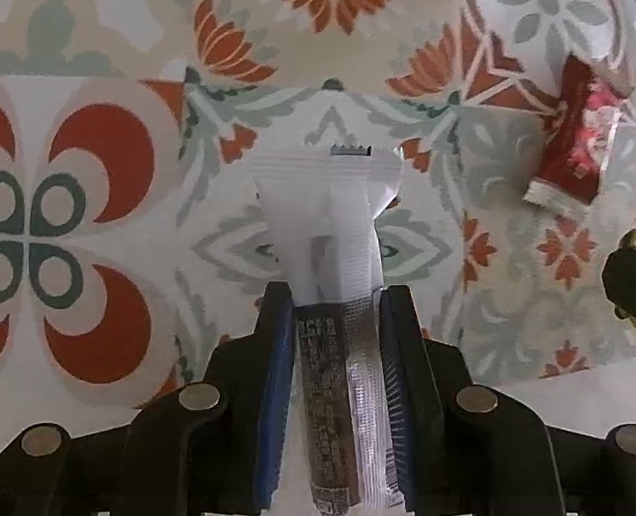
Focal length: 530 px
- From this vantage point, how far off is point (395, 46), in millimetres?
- 165 mm.
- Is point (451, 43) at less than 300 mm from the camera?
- Yes.
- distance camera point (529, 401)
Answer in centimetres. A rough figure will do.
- 18 cm.
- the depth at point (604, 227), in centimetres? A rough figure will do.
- 19 cm.
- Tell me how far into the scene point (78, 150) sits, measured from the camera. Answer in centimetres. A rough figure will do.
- 14 cm.
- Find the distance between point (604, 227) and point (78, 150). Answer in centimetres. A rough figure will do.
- 19 cm.
